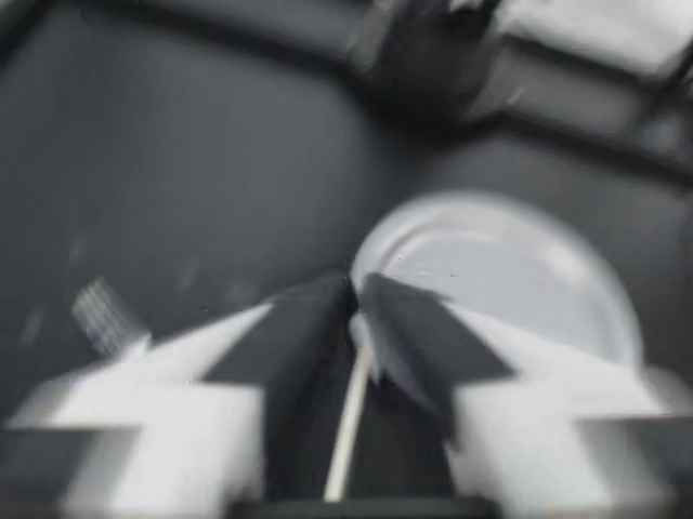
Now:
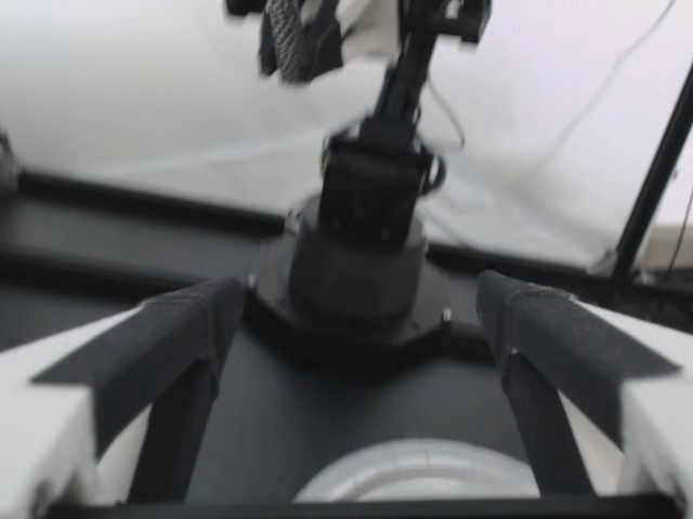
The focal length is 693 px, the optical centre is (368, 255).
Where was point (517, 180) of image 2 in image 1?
out of view
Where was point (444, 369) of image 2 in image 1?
[501, 142]
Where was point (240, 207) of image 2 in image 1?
out of view
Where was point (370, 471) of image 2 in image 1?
[429, 215]
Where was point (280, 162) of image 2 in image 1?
out of view
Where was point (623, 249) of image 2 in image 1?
[689, 53]
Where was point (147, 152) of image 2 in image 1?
out of view
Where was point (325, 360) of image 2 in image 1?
[404, 121]
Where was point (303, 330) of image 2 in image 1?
[389, 93]
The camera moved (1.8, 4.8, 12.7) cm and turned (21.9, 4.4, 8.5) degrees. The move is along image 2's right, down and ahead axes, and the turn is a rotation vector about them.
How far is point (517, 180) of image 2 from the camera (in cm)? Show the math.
Match in image 1: out of view, so can't triangulate
Estimated depth ≈ 91.0 cm
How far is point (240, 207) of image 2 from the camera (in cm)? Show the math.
Match in image 1: out of view, so can't triangulate
Estimated depth ≈ 80.5 cm
